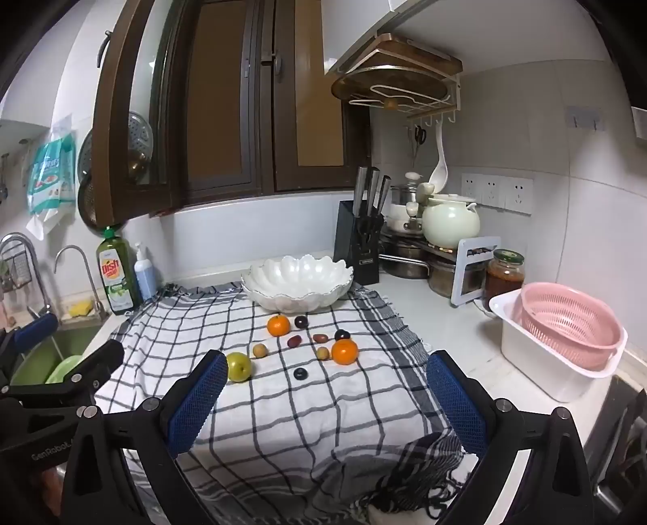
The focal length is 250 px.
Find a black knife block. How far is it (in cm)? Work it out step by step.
Location: (358, 236)
Edges: (355, 281), (360, 207)
Size in pixels = sqrt((360 - 355)**2 + (281 - 207)**2) = 74 px
Real size ~ 20.5 cm
Depth = focal length * real size / size in pixels = 250 * 20.5 / 74 = 69.3 cm
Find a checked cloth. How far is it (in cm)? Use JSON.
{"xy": [284, 449], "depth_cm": 25.5}
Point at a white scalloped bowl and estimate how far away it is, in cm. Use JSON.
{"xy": [290, 285], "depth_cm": 70.0}
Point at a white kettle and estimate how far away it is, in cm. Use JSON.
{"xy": [450, 217], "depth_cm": 52.2}
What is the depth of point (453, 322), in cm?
50.0
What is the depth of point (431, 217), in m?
0.559
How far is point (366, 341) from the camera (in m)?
0.460
